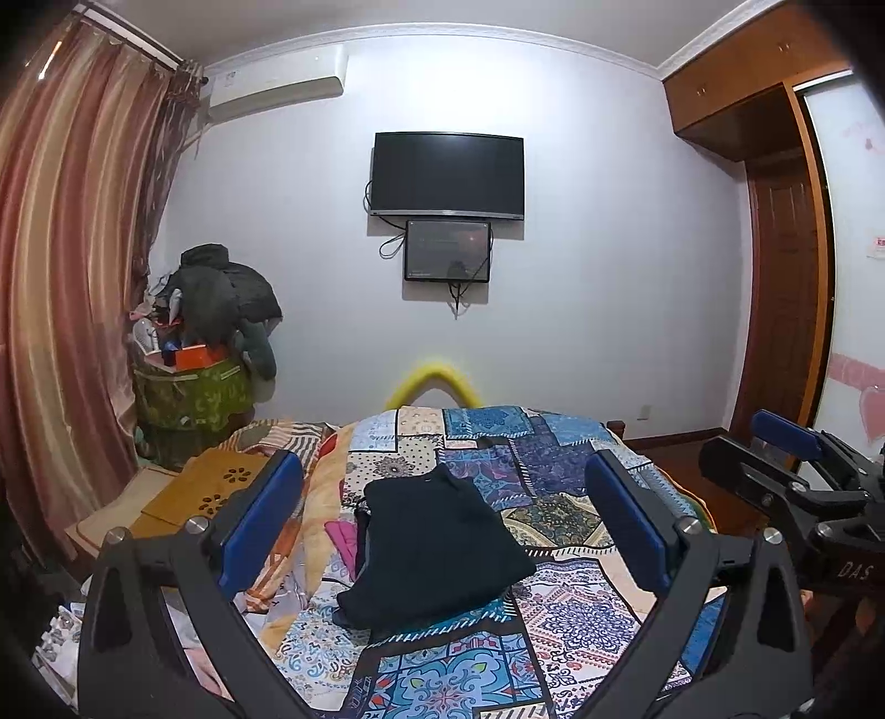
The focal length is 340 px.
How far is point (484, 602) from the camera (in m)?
0.360
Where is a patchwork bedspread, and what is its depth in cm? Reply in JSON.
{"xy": [559, 597], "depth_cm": 37.7}
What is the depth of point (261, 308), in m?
1.491
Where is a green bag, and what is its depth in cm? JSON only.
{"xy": [198, 396], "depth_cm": 122.6}
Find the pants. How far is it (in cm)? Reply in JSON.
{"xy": [436, 547], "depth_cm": 43.9}
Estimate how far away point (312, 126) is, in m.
1.403
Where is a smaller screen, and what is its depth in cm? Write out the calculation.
Position in the image: (447, 252)
Endpoints: (405, 249), (488, 252)
Size in pixels = sqrt((488 - 405)**2 + (252 - 249)**2) = 83 px
Real size ~ 38.6 cm
Depth = focal length * real size / size in pixels = 340 * 38.6 / 83 = 158.1 cm
